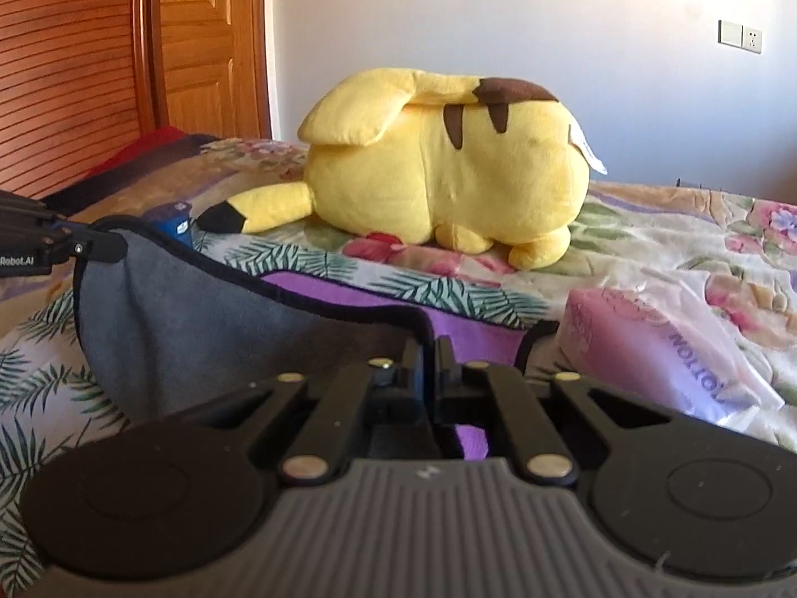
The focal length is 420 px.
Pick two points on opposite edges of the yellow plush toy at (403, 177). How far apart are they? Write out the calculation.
Real span ≈ 21.3 cm
Endpoints: (396, 236), (416, 70)
Span in the image = √((416 − 396)² + (236 − 70)²) = 167 px
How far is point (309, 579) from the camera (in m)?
0.034
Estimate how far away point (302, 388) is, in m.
0.082
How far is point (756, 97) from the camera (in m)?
1.015
